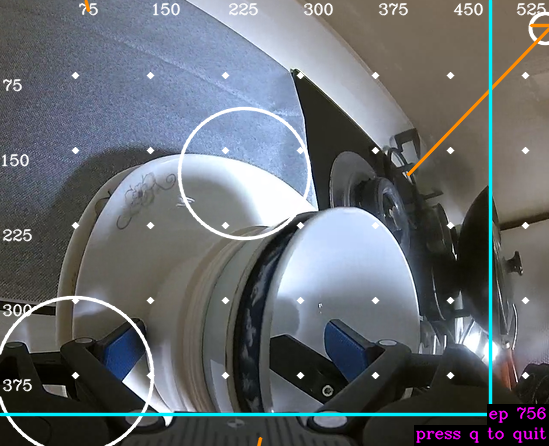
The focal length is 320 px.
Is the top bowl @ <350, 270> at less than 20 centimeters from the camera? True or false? true
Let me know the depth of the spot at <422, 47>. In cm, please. 43.1
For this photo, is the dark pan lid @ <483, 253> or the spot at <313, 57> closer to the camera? spot at <313, 57>
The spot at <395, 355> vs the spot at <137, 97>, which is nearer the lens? spot at <395, 355>
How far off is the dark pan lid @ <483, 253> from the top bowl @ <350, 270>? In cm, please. 53.2
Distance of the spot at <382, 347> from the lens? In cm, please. 10.4
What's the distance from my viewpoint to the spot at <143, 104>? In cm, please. 20.6
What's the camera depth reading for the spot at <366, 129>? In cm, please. 54.0
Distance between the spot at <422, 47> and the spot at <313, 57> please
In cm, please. 18.8
